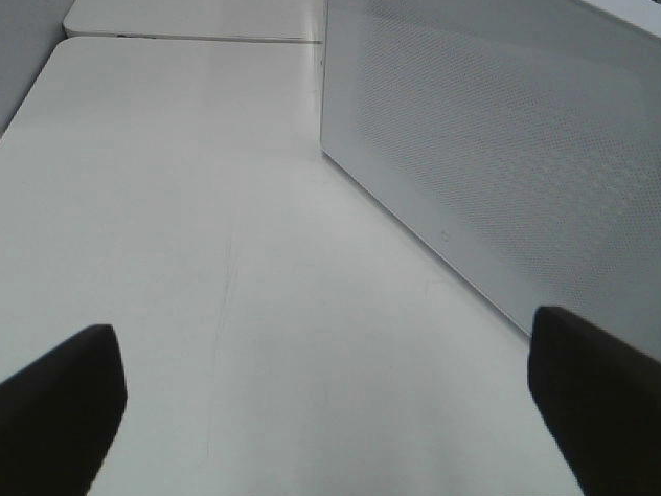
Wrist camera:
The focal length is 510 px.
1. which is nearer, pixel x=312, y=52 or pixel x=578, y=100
Pixel x=578, y=100.
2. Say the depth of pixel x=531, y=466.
35.3 cm.
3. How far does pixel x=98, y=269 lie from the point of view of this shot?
43.6 cm.
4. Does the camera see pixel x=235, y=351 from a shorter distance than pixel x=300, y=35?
Yes.
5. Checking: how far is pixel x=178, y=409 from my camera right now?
36.5 cm.
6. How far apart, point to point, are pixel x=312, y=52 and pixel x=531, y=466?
53.6 cm.
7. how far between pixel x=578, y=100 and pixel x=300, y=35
50.0 cm.
